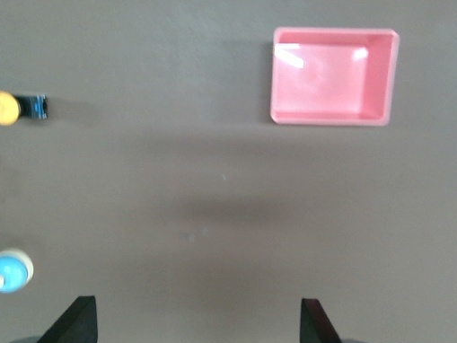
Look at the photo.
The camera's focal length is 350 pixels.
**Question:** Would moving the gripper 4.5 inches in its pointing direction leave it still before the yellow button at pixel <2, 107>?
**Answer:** yes

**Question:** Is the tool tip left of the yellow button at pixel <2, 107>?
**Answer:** no

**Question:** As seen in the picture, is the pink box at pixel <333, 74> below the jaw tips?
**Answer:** no

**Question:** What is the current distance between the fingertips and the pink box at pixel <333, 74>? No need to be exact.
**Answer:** 0.41 meters

